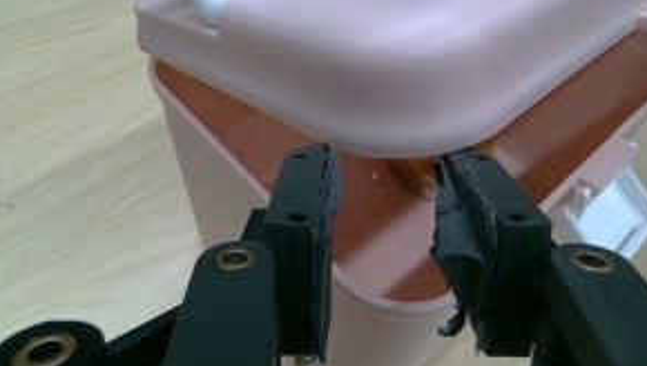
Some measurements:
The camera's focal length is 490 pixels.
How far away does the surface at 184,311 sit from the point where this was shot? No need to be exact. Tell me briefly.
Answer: Around 6 cm.
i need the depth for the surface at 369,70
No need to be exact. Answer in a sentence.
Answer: The surface at 369,70 sits about 9 cm away.
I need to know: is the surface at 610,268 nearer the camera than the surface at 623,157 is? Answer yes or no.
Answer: yes
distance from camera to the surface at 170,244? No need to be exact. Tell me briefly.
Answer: Approximately 29 cm.
